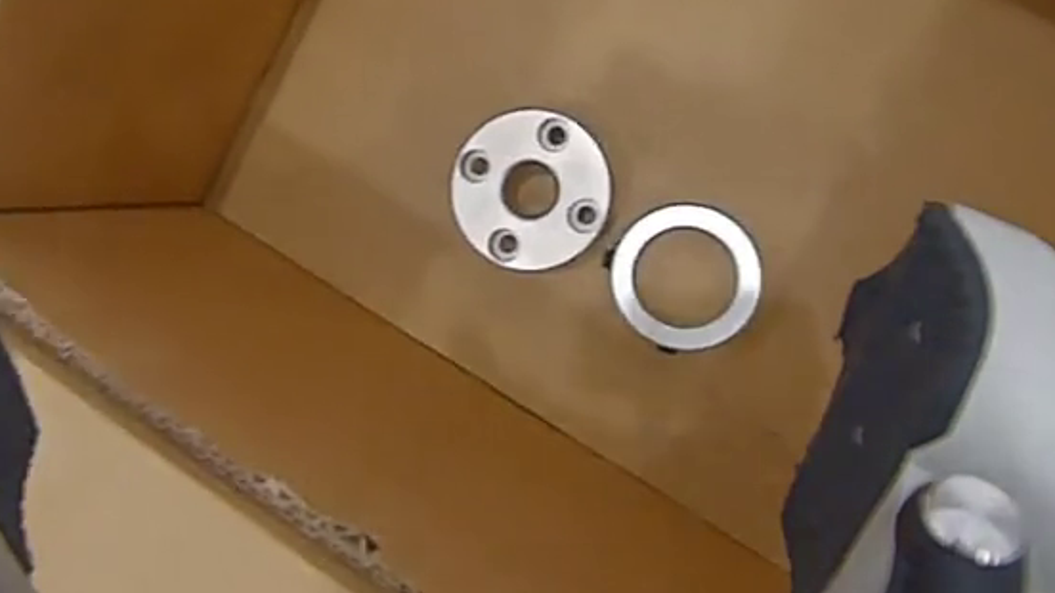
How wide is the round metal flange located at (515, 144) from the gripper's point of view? 2.2 inches
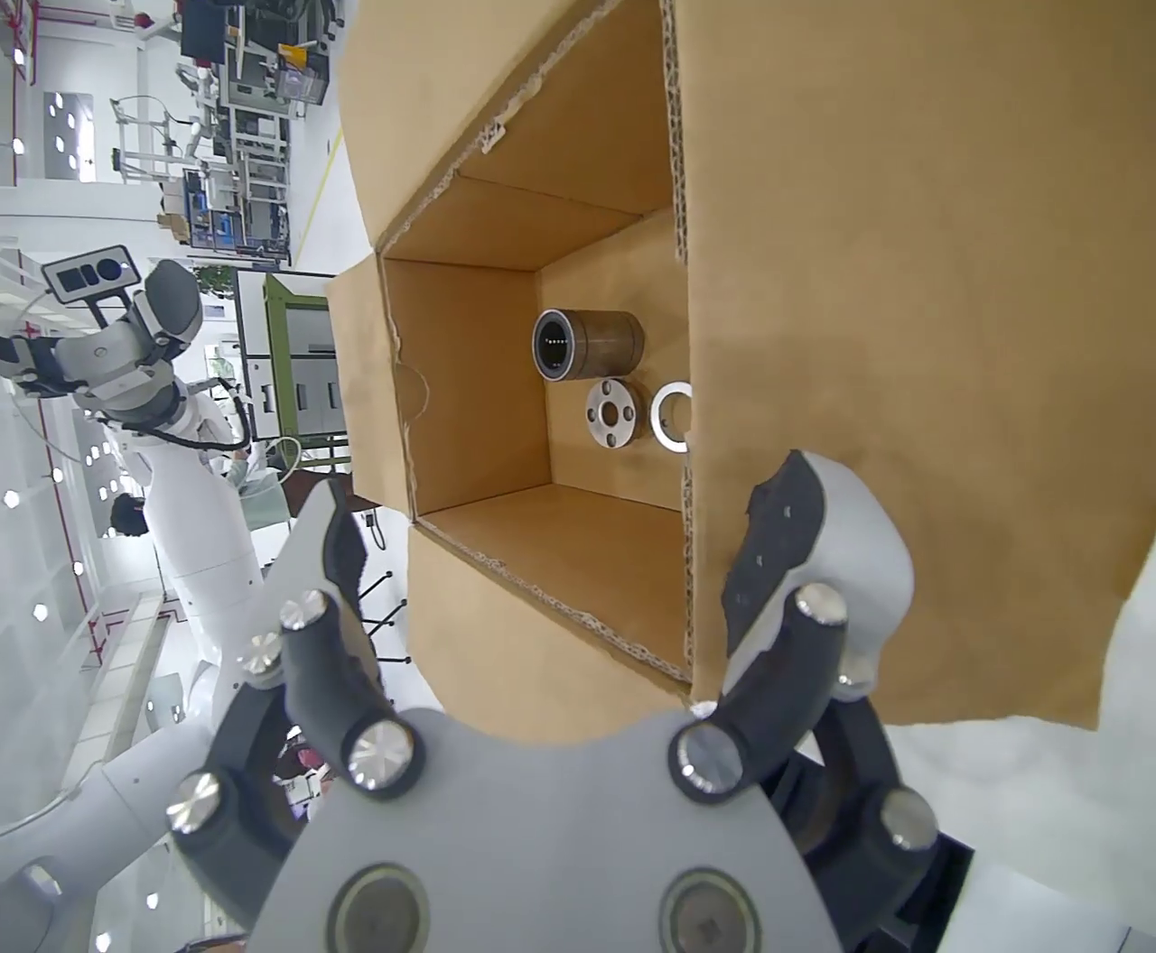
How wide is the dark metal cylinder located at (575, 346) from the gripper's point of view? 1.9 inches
